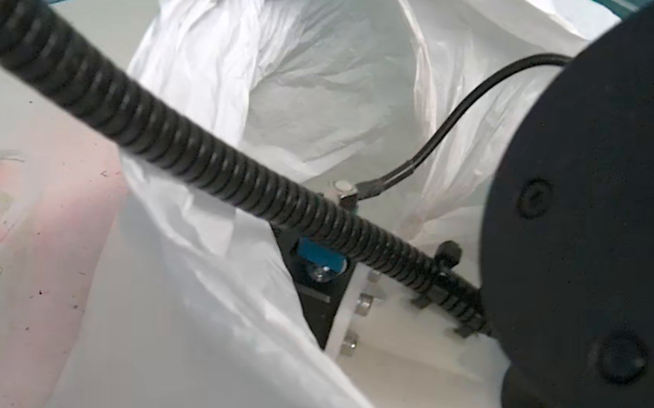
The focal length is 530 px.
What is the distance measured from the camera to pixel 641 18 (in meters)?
0.075

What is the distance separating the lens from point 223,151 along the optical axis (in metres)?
0.086

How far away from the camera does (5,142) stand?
437mm

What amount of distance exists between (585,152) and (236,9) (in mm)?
154

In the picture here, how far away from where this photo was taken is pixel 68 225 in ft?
1.279

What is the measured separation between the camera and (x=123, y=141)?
77mm

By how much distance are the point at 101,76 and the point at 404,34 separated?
19.5cm

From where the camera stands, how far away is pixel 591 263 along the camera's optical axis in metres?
0.068

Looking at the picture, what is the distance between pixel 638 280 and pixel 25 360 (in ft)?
1.143

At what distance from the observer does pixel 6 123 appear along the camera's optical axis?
45.2 cm

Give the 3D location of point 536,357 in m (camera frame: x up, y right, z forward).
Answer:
(-0.020, 0.028, 0.070)

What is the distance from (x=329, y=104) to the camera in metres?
0.280

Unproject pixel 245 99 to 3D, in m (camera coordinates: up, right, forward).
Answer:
(0.032, -0.029, 0.194)

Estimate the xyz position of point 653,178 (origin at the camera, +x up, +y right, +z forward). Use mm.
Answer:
(2, 40, 66)

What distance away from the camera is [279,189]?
9.2 cm
